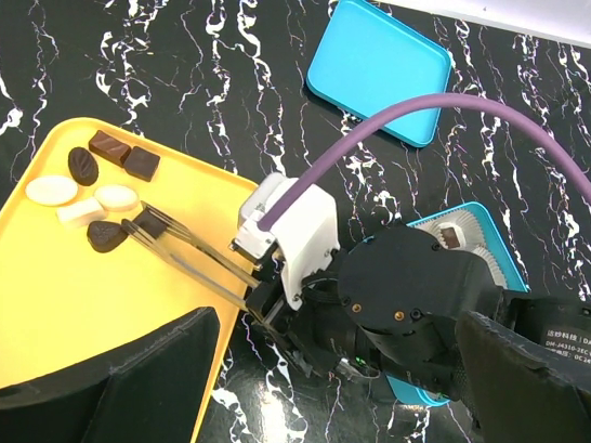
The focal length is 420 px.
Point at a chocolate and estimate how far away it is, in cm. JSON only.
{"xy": [104, 145], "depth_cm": 40.5}
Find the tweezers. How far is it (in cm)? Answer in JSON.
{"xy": [179, 230], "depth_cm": 42.3}
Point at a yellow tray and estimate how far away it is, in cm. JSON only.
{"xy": [73, 302], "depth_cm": 37.2}
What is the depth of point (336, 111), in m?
0.536
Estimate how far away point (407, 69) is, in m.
0.598
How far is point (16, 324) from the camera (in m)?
0.352
